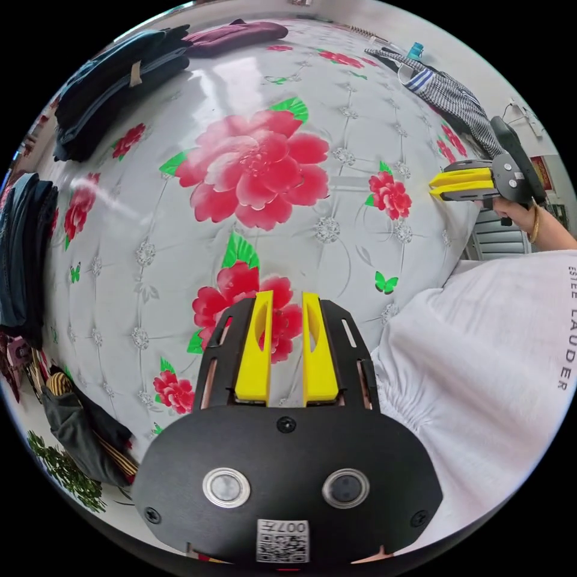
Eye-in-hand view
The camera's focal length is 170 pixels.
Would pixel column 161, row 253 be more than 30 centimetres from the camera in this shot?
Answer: No.
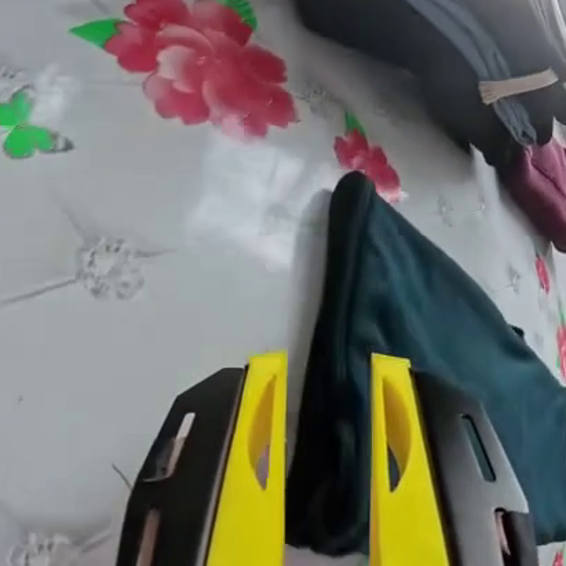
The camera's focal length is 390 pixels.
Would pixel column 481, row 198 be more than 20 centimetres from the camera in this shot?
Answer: Yes.
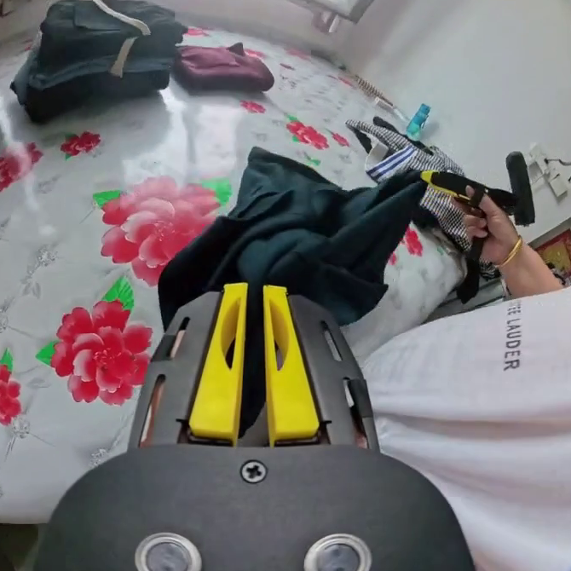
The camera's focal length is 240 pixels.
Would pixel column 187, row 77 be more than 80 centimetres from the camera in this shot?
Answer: No.
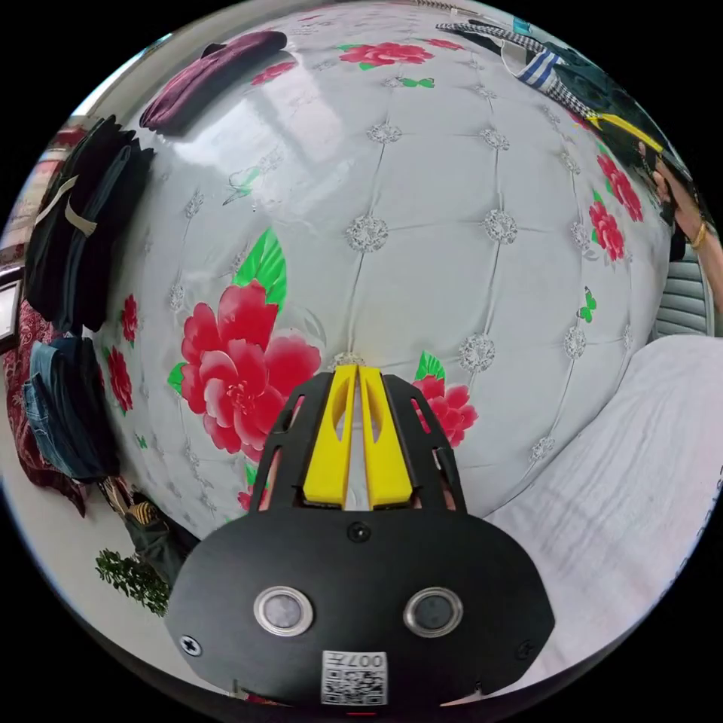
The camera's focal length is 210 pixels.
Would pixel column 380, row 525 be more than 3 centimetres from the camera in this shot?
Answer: Yes.
